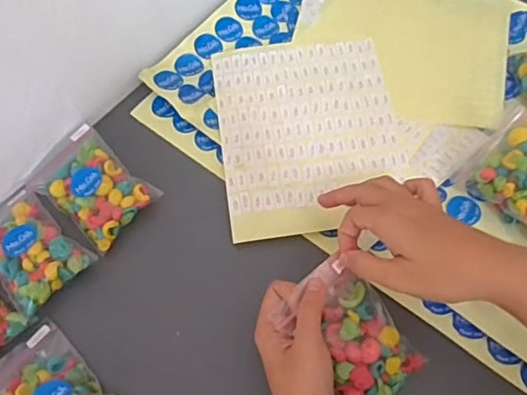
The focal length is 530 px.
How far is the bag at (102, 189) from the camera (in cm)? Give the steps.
Opposite edges: (52, 148), (130, 222)
Real size ≈ 9.6 cm
Size in the image = √((130 - 52)² + (222 - 148)²) = 108 px
Distance = focal length · real size / size in the image = 530 · 9.6 / 108 = 47.1 cm
